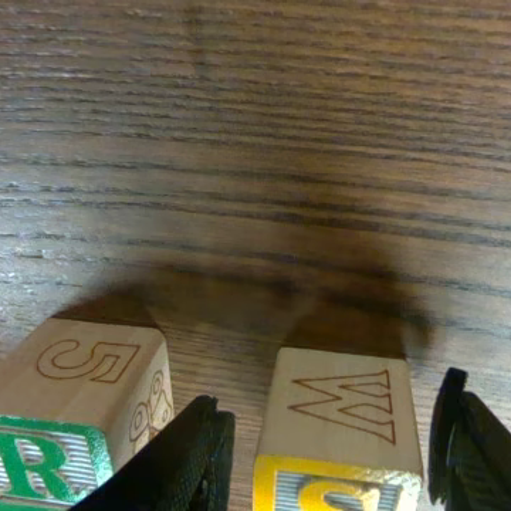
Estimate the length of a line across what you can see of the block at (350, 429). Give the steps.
True size: about 2.9 cm
Opposite edges: (263, 429), (416, 429)
Apparent size = 416 - 263 = 153 px
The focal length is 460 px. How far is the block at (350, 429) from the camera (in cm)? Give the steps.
Distance = focal length * true size / apparent size = 460 * 2.9 / 153 = 8.7 cm
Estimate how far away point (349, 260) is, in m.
0.096
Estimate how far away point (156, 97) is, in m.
0.085
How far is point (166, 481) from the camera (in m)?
0.060
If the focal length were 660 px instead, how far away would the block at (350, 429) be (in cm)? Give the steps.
Distance = focal length * true size / apparent size = 660 * 2.9 / 153 = 12.5 cm
